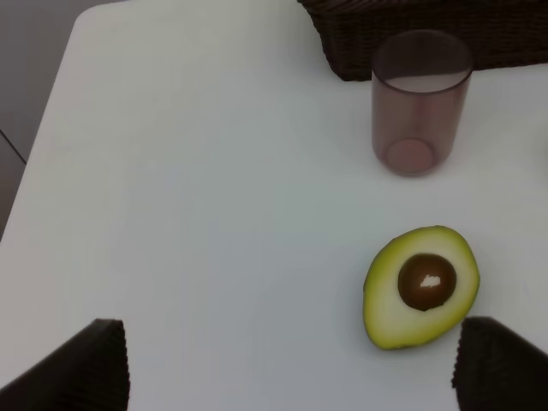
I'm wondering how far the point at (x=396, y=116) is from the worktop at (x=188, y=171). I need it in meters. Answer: About 0.168 m.
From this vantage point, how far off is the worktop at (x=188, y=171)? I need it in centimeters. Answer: About 41.1 cm.
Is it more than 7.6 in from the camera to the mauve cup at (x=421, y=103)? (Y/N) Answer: Y.
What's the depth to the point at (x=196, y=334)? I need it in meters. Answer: About 0.334 m.
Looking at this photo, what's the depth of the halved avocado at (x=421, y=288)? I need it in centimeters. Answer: About 28.9 cm.
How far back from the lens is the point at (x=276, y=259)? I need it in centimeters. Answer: About 35.9 cm.
